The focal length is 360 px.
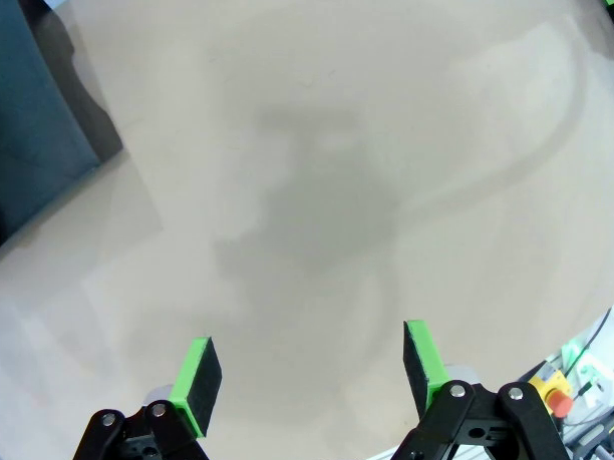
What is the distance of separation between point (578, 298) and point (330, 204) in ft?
1.067

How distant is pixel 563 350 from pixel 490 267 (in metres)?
0.357

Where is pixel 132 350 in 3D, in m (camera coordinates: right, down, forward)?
(-0.174, 0.120, 0.322)

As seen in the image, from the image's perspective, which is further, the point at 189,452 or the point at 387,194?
the point at 387,194

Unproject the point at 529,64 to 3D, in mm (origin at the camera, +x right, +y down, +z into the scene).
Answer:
(230, -173, 301)

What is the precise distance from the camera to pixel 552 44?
0.298 meters

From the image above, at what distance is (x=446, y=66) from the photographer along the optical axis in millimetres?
298

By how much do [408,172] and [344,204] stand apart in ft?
0.212

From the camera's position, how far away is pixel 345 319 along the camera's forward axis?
0.329m

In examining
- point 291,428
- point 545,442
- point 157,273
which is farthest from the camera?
point 291,428

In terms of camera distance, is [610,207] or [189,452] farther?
[610,207]

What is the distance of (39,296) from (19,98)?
20.9cm

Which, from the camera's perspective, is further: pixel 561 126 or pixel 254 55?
pixel 561 126

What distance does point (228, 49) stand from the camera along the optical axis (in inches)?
11.21

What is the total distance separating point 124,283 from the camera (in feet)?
1.019

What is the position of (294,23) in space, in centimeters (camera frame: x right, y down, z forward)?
(-1.1, -18.1, 28.4)

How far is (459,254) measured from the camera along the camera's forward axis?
326 millimetres

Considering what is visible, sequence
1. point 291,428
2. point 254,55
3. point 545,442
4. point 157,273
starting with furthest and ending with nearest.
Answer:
point 291,428 > point 157,273 > point 254,55 > point 545,442

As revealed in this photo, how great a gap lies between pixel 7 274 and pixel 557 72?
2.097 feet

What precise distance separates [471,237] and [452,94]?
5.33 inches

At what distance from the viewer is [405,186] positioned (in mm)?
313

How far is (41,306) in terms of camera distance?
308 mm

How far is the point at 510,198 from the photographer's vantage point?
32.1 cm
